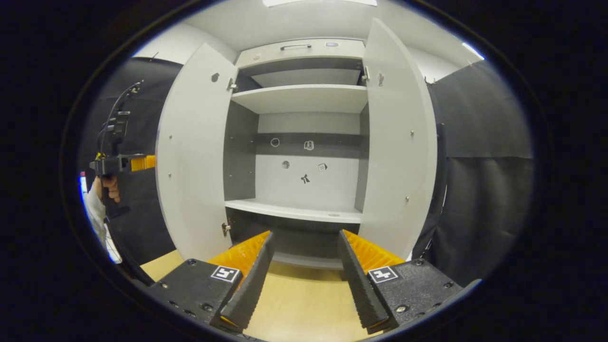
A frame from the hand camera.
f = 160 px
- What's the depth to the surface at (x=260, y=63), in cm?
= 39.6
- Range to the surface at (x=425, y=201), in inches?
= 5.0
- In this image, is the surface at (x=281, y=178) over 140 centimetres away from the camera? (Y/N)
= N
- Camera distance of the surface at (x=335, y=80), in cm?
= 53.3
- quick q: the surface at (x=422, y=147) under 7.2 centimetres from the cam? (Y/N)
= N
